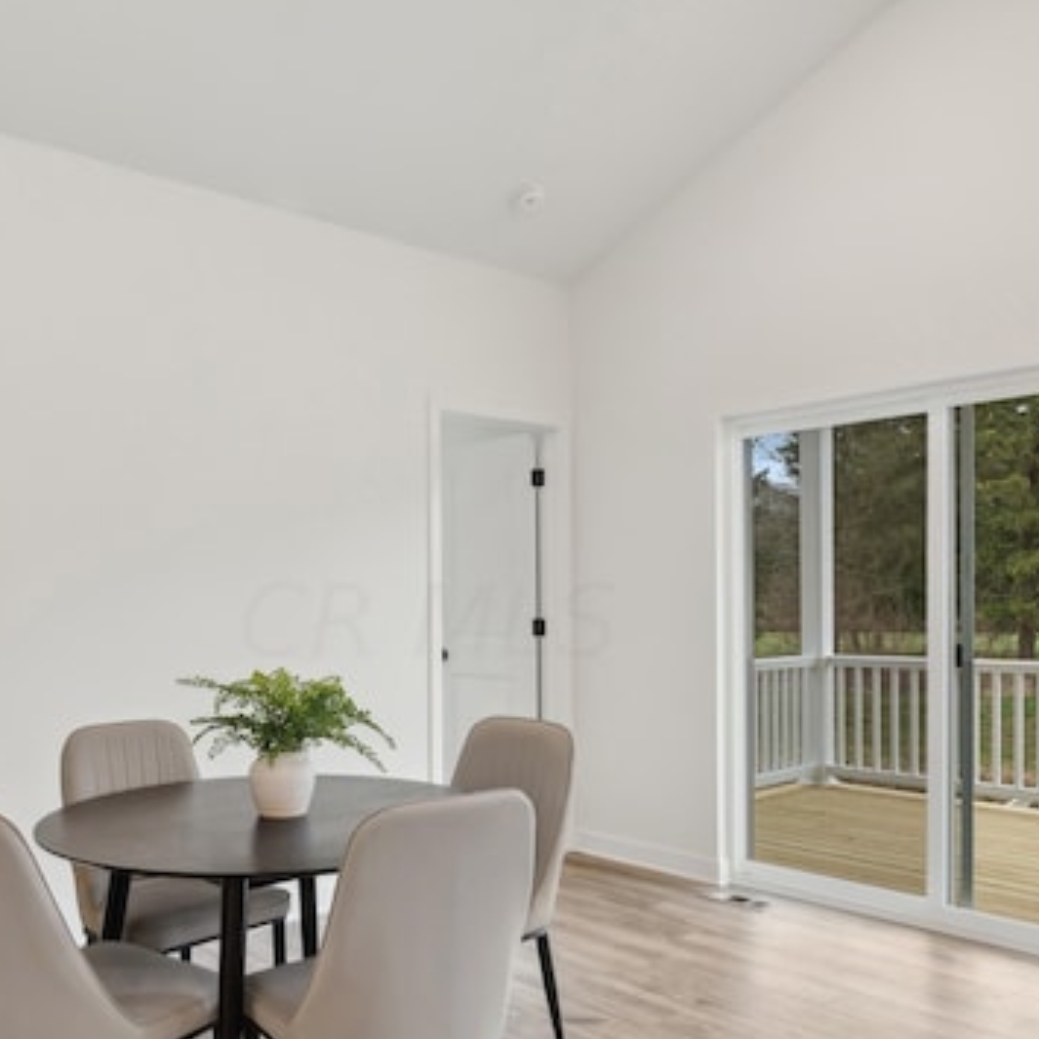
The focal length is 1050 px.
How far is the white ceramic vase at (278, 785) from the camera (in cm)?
233.4
